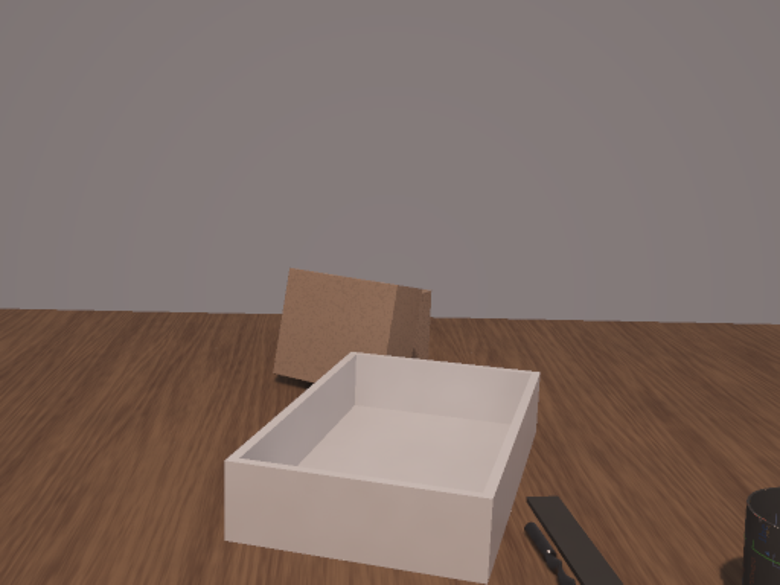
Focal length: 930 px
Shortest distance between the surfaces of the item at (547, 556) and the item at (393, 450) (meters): 0.012
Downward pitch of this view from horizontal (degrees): 12
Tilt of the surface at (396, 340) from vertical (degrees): 1
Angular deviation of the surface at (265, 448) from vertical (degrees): 1
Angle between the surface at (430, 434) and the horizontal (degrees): 0
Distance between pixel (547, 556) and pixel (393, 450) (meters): 0.170
